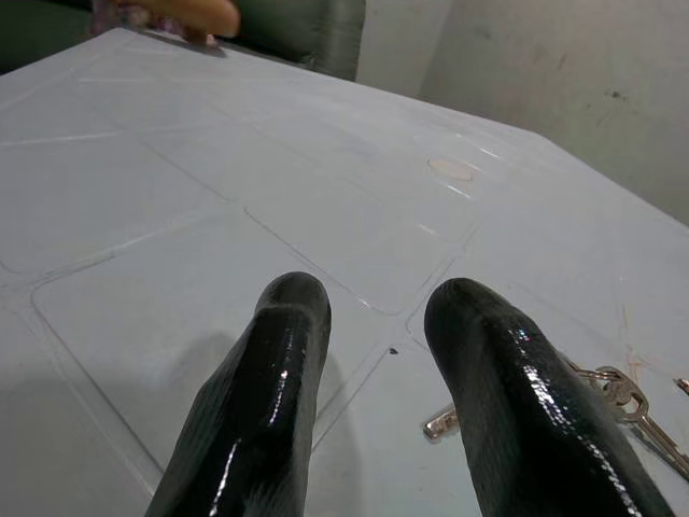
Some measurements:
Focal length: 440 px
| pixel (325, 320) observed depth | 95 mm |
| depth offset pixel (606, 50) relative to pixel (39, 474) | 890 mm |
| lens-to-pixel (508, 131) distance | 794 mm |
